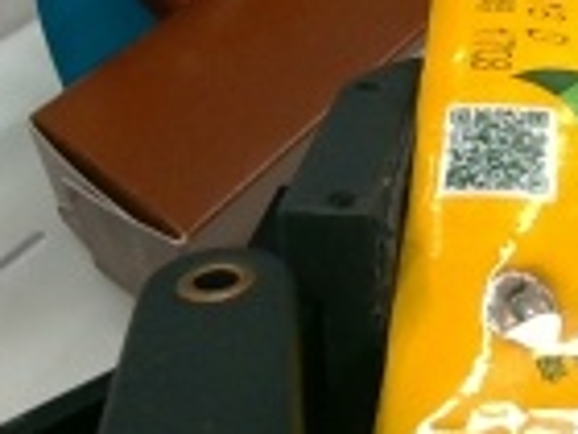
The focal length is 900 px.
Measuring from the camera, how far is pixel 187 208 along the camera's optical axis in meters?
0.20

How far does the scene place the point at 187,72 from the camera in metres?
0.22

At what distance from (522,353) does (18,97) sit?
0.773 feet

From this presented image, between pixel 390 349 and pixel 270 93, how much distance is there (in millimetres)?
147

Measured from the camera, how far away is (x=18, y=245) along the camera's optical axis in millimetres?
260

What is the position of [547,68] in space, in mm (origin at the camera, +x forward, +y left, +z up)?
(87, -26, 15)

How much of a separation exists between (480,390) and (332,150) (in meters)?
0.03

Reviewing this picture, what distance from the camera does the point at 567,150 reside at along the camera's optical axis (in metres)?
0.08

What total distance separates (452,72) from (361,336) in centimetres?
2.9

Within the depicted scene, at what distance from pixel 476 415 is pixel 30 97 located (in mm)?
235

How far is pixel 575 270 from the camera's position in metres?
0.07

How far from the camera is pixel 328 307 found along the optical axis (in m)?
0.08

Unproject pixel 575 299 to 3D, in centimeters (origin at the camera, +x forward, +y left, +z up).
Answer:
(7.4, -2.4, -0.7)

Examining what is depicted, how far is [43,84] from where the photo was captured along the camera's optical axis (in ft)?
0.94

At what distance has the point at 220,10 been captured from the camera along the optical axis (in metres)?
0.23

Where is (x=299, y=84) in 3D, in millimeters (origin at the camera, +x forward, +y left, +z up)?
(218, -3, 32)

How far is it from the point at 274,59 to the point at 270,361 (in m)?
0.16

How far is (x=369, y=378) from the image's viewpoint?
7.9 centimetres
